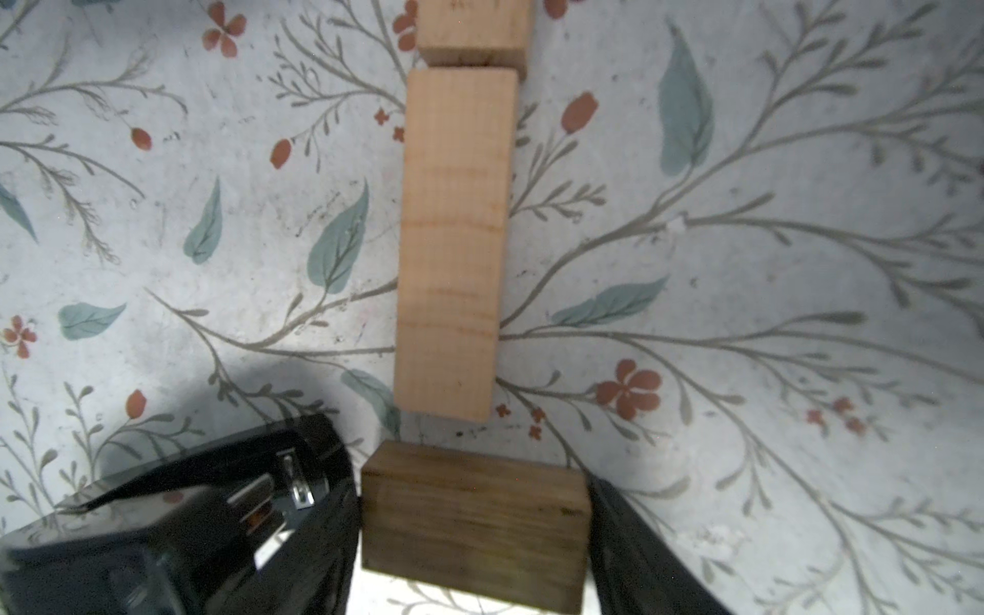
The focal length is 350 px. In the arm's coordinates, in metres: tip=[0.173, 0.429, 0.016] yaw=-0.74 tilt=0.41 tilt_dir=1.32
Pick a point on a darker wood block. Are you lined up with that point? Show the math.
Darker wood block: at (473, 525)
Where the gripper would land: (479, 498)
Offset right in the image ≈ 0.001 m
Offset up in the image ≈ -0.001 m
Image right, in the arm's axes = (cos(yaw), sin(yaw)) = (cos(-0.74), sin(-0.74)) = (0.738, -0.674)
Image up, in the arm's axes = (-sin(yaw), cos(yaw)) = (0.674, 0.738)
Move = offset right × image right + offset up × image up = 0.001 × (0.738, -0.674) + (-0.001) × (0.674, 0.738) = (0.000, -0.001) m
Goal = tip + move = (0.173, 0.429) + (0.000, -0.001) = (0.173, 0.428) m
Length of the move = √(0.000² + (-0.001)²) = 0.001 m
Lined up (within 0.02 m)? 0.001 < 0.02, so yes
